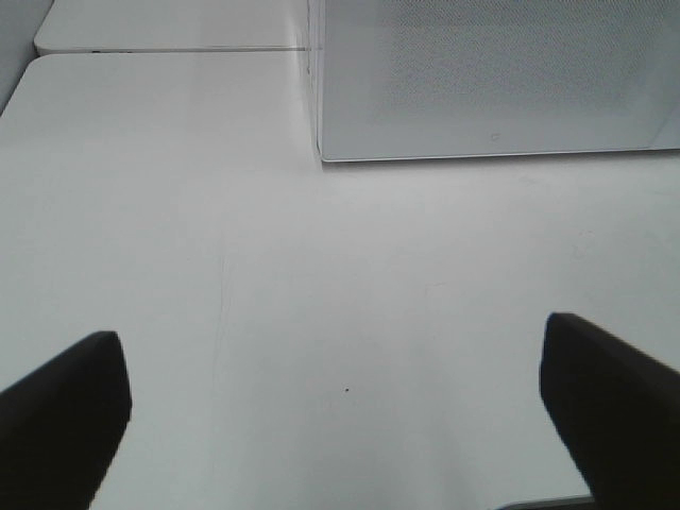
distance camera to the spot at pixel <115, 425> (millimetres) = 114
distance from camera to the spot at pixel <513, 81> (millimetres) = 477
the spot at pixel <627, 451> depth from viewpoint (millimetres) = 92
the spot at pixel <549, 225> camera distance (millimetres) = 495
d(the spot at pixel <526, 431>, the spot at pixel <115, 425>) (millimetres) = 320
